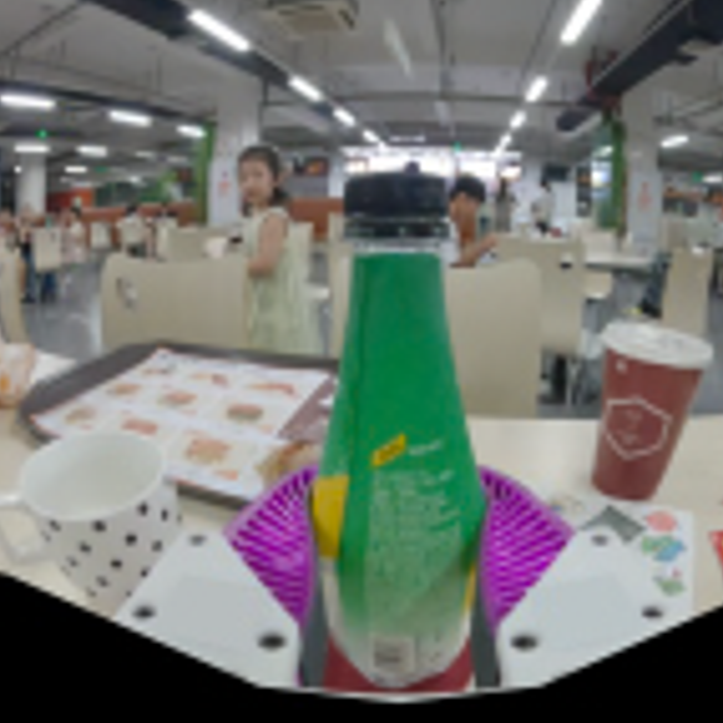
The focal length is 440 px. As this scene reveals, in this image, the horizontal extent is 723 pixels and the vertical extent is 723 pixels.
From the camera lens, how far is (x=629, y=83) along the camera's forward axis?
4.087 m

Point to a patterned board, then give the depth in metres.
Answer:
[179, 412], 0.426 metres

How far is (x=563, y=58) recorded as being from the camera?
15.417 ft

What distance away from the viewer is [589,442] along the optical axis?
37.2 centimetres

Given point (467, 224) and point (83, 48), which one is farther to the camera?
point (83, 48)

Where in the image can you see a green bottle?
(396, 422)

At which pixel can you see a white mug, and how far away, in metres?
(78, 528), 0.157 metres

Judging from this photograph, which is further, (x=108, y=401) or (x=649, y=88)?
(x=649, y=88)

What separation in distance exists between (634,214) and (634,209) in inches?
2.96

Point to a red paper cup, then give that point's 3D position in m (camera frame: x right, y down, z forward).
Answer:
[644, 401], at (0.187, 0.033, 0.252)

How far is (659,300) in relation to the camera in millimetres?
1964

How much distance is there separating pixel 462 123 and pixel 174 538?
791.4 cm

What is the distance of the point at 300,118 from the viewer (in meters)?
6.931

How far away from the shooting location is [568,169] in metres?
6.385

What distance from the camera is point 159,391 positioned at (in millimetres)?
468

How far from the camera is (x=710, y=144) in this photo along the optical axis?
15.758 feet

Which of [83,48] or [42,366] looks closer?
[42,366]

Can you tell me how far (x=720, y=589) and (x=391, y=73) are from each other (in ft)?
23.694

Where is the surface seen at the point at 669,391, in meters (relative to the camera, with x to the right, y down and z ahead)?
(0.201, 0.027, 0.240)

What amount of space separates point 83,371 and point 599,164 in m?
7.250

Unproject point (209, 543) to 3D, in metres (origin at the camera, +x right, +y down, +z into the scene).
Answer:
(-0.096, 0.116, 0.248)
